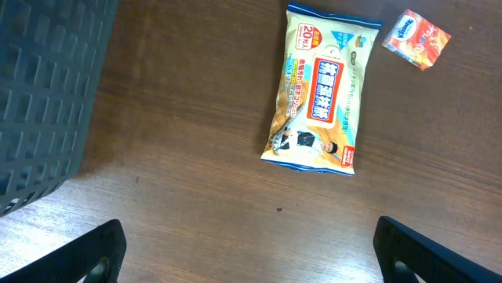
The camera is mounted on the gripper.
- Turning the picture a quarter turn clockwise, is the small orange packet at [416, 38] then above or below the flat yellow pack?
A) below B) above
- A
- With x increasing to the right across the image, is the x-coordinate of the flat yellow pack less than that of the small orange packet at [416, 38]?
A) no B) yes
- B
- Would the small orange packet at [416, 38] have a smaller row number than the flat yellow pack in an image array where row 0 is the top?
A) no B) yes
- B
